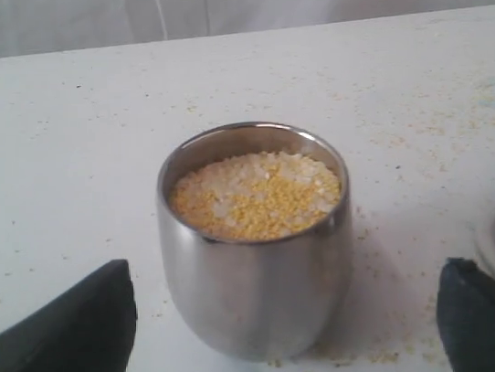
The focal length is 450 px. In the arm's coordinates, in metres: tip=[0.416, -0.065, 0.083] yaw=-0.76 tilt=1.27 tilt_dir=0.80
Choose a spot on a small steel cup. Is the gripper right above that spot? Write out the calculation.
Small steel cup: pixel (254, 291)
Where the gripper would land: below the image
Error right in the image ~ -0.009 m
Error up in the image ~ 0.014 m
Image right, in the arm's axes = (cos(yaw), sin(yaw)) = (cos(-0.76), sin(-0.76)) = (0.725, -0.689)
Image up, in the arm's axes = (-sin(yaw), cos(yaw)) = (0.689, 0.725)
Move = error right * image right + error up * image up = -0.009 * (0.725, -0.689) + 0.014 * (0.689, 0.725) = (0.003, 0.016) m
Target = tip + move = (0.416, -0.065) + (0.003, 0.016) = (0.419, -0.049) m
Length of the move = sqrt(0.003**2 + 0.016**2) = 0.016 m
Lined up (within 0.02 m)? 0.016 < 0.02, so yes
